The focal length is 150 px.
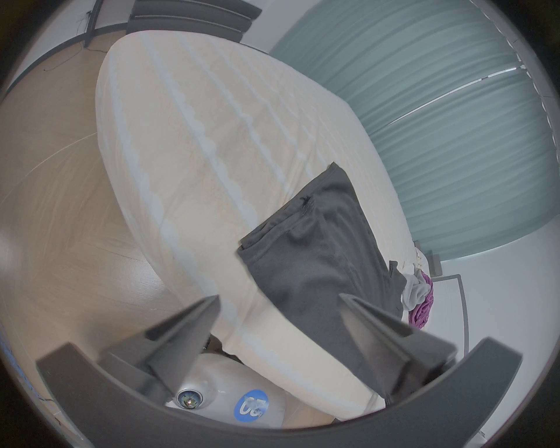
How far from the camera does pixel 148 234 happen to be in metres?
0.117

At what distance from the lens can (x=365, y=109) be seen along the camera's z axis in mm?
1129

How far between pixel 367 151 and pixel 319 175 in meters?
0.670

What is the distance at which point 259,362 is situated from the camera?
0.444ft

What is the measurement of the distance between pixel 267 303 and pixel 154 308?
47.2 cm

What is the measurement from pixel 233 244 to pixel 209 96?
202 millimetres

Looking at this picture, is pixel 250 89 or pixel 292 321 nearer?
pixel 292 321

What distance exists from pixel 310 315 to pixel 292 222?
0.377 feet

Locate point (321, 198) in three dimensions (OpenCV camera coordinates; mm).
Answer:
(69, -41, 240)

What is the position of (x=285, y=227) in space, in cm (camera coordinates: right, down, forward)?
(0.6, 0.4, 16.2)

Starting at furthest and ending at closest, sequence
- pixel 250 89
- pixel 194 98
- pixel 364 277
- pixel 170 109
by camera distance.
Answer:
pixel 364 277
pixel 250 89
pixel 194 98
pixel 170 109

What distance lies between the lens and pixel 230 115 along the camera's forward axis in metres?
0.172

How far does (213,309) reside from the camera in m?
0.086

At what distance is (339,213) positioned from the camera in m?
0.267

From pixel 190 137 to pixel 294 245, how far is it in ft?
0.540

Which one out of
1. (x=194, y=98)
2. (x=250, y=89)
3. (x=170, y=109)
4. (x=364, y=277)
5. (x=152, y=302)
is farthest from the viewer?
(x=152, y=302)

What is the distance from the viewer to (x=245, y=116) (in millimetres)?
189

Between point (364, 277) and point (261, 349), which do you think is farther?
point (364, 277)

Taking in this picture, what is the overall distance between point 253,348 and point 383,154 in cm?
173.8

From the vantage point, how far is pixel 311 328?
160 millimetres

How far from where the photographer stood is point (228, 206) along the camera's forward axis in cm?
14.6

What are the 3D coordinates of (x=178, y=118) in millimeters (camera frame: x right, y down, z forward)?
(-112, -116, 127)
